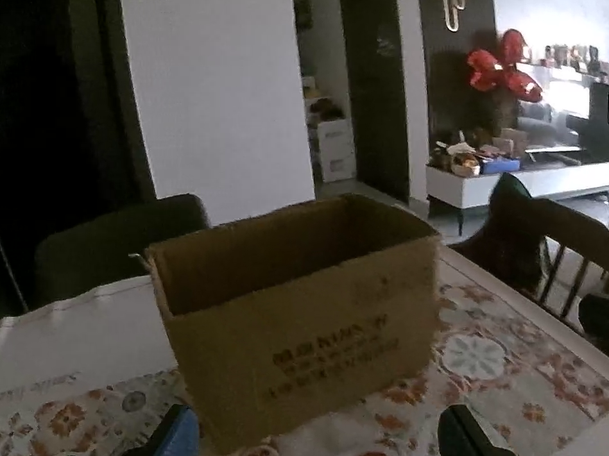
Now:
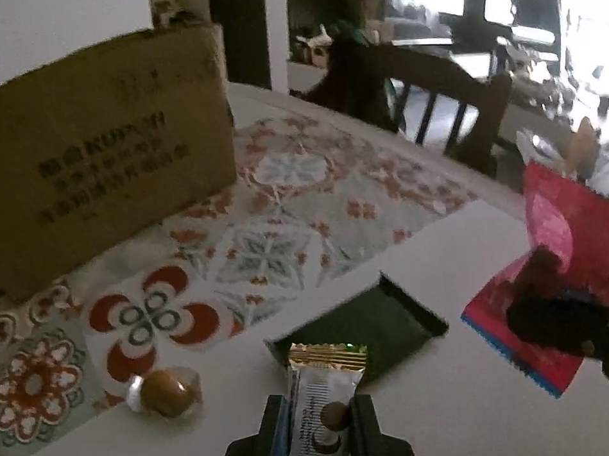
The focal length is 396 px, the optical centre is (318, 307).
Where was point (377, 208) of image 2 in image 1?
[546, 411]
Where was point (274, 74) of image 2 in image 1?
[413, 178]
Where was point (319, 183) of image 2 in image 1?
[500, 377]
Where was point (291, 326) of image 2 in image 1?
out of view
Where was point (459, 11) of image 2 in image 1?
[585, 114]
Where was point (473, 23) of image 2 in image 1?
[599, 128]
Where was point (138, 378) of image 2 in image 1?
out of view
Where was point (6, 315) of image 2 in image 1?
out of view
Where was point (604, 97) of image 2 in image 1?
out of view
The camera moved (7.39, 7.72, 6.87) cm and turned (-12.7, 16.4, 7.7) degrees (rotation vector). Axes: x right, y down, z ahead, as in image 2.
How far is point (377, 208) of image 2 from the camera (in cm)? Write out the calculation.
Same point in image 1: (546, 411)
Lens distortion: too large to triangulate
Depth by eye ≈ 31.2 cm
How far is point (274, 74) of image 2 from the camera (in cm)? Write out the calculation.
Same point in image 1: (413, 178)
Lens distortion: too large to triangulate
Depth by eye ≈ 243.0 cm
